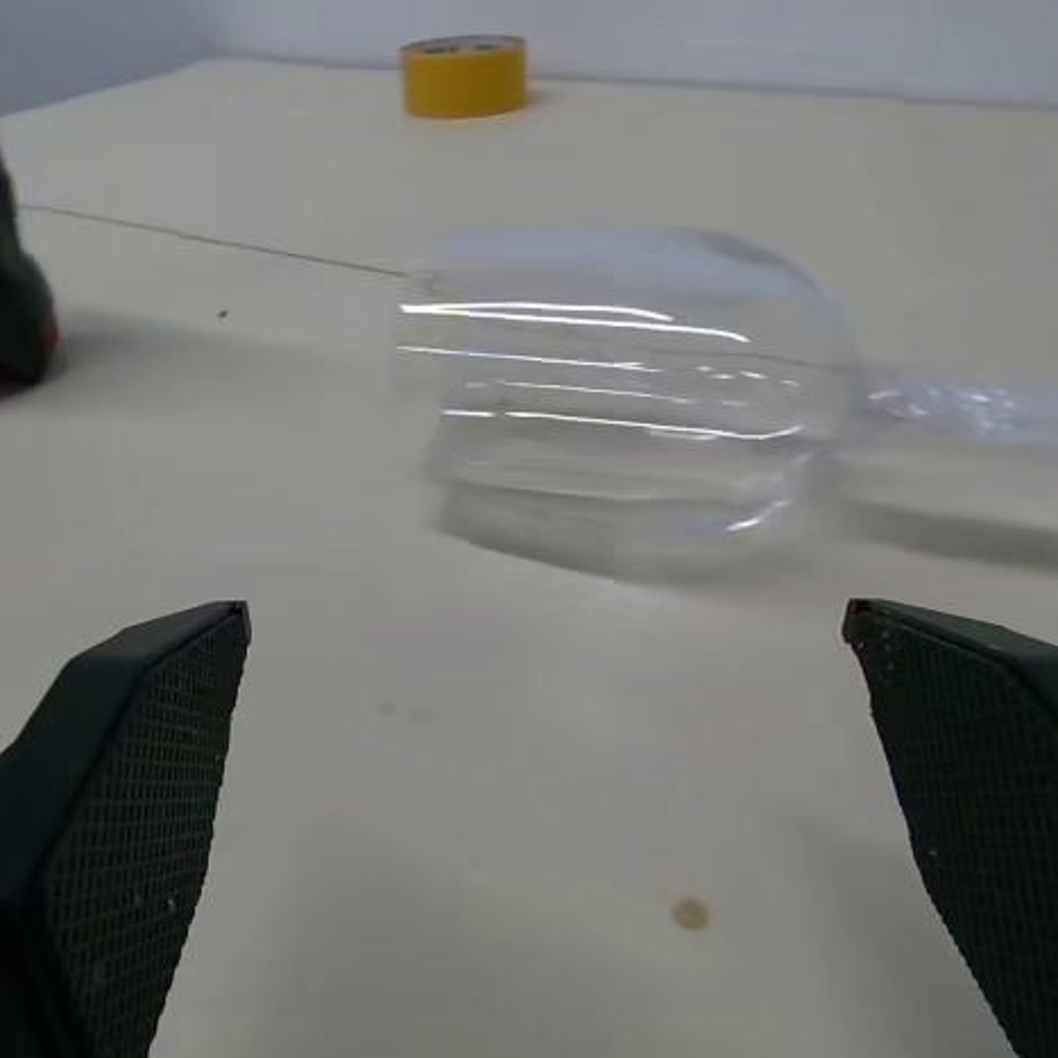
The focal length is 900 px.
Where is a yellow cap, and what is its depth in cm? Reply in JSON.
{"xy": [456, 78], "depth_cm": 55.7}
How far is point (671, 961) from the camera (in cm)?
12.5
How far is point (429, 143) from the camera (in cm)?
51.9
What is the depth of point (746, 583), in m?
0.197
